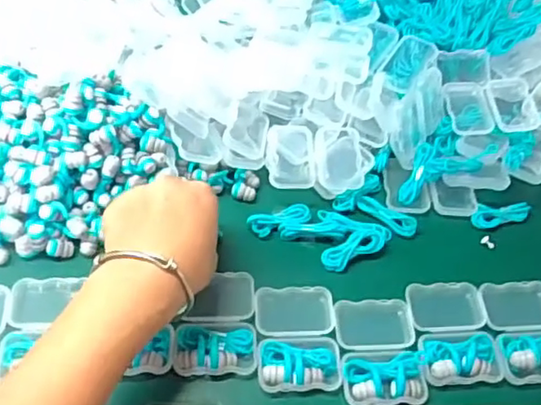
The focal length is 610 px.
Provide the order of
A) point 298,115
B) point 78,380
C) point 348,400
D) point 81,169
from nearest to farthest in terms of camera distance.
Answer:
1. point 78,380
2. point 348,400
3. point 81,169
4. point 298,115

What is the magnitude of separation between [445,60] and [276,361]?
336 mm

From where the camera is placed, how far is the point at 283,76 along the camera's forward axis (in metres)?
0.541

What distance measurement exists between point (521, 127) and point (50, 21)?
45.0 cm

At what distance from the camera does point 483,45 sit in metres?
0.589

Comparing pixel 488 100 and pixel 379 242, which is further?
pixel 488 100

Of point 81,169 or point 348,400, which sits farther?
point 81,169

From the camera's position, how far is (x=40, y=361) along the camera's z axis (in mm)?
304

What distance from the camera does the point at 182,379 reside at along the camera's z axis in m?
0.404

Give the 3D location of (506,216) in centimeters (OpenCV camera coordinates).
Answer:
(19.6, 1.2, 50.5)

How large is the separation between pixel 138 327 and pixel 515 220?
33.6 centimetres

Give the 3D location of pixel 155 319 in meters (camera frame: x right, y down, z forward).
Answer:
(-0.064, 0.064, 0.335)

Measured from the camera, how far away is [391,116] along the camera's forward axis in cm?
51.8

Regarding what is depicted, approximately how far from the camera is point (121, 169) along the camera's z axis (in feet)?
1.533

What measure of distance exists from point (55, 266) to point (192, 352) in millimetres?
131

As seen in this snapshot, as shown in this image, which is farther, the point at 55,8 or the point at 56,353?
the point at 55,8

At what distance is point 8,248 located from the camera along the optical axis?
44.3cm

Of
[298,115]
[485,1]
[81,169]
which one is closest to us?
[81,169]

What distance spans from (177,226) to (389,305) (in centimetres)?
17.3

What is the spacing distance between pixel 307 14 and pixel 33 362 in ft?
1.347

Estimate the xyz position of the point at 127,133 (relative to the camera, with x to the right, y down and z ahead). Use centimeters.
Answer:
(-11.0, -5.4, 46.9)

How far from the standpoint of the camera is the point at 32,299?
42.6 cm

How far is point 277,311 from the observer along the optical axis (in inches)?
17.50
